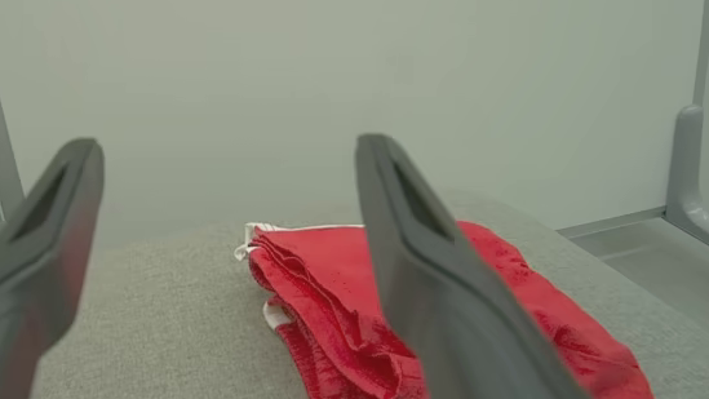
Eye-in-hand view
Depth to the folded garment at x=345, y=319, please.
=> 0.316 metres
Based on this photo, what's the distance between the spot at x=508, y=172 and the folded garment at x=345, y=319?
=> 0.579 metres
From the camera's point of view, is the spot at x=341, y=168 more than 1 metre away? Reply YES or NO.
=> NO
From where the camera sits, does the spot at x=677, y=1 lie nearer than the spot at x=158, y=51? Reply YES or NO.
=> NO
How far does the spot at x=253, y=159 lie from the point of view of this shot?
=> 0.704 metres
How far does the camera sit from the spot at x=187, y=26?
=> 0.623 metres
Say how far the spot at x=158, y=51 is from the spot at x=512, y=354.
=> 0.605 metres
